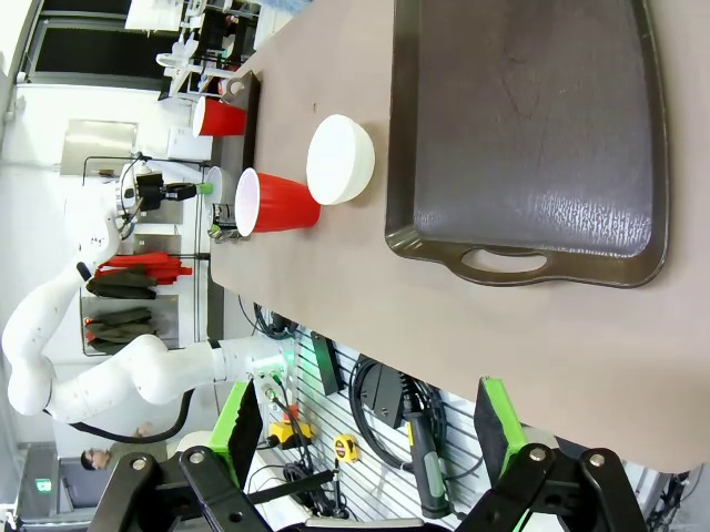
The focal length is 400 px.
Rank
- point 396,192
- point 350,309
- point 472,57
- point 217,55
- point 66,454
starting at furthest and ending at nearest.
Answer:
point 66,454
point 217,55
point 350,309
point 396,192
point 472,57

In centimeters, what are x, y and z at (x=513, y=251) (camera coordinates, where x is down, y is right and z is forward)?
(-2.0, 12.9, 32.5)

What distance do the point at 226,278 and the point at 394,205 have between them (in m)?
0.70

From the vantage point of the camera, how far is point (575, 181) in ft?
0.90

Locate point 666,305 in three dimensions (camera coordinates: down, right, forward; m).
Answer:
(0.021, 0.209, 0.219)

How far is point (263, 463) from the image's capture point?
3.496ft

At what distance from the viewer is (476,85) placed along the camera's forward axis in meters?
0.35

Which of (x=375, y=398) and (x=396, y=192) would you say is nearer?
(x=396, y=192)

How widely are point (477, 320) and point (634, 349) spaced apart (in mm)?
152

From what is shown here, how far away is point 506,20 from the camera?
308 mm

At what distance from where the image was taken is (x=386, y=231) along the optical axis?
426mm

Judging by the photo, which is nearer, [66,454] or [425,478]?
[425,478]

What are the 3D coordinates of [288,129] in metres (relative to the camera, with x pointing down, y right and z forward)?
(-0.265, -0.130, 0.692)

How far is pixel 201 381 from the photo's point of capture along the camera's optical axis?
93.9cm

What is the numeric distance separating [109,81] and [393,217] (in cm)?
395.7

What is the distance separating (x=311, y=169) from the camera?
0.52 meters

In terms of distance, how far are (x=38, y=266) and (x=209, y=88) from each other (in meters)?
2.42

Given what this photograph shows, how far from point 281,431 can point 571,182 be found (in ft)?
2.85

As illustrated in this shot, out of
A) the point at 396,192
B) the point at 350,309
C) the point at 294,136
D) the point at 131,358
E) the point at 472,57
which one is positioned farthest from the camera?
the point at 131,358

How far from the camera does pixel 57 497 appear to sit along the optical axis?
2.92m

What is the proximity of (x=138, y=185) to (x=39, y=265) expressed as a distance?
11.577 ft

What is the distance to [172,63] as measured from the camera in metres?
2.30
